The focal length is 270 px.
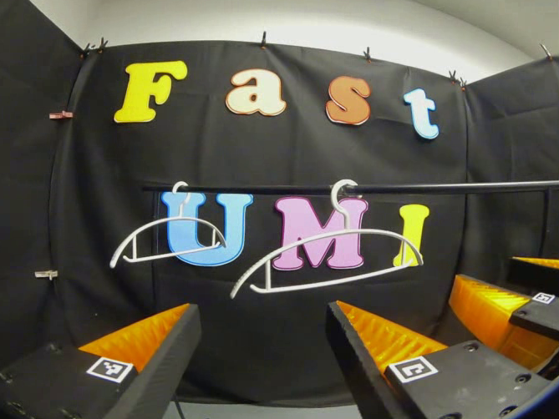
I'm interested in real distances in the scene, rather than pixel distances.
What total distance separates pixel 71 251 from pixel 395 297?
1287mm

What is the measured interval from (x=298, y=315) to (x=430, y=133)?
990 millimetres

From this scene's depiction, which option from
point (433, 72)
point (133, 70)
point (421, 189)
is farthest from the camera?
point (433, 72)

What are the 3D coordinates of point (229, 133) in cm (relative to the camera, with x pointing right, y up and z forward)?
(-18.3, 31.3, 92.8)

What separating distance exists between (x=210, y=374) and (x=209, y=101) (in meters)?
1.259

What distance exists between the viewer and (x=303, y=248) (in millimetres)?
898

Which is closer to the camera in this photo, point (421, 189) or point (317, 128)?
point (421, 189)

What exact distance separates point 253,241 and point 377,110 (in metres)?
0.766

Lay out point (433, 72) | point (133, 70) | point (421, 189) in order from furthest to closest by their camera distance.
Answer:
1. point (433, 72)
2. point (133, 70)
3. point (421, 189)

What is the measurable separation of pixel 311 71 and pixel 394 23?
103.4 cm

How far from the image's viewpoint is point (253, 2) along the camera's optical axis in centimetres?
116.5

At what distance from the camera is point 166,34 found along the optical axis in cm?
97.3

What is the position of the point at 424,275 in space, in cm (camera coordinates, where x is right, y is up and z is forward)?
(59.6, -32.5, 96.1)

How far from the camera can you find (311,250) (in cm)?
89.5

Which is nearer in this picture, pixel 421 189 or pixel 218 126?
pixel 421 189

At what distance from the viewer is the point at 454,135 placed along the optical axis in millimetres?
999

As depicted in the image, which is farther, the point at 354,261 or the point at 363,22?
the point at 363,22

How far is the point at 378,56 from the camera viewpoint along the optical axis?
3.395 ft

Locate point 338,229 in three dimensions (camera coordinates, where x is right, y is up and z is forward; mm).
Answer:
(212, -82, 936)

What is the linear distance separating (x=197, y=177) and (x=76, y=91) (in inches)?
29.12

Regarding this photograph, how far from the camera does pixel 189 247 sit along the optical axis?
2.921 ft

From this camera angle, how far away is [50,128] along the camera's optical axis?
71.7 cm

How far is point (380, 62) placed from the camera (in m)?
0.979
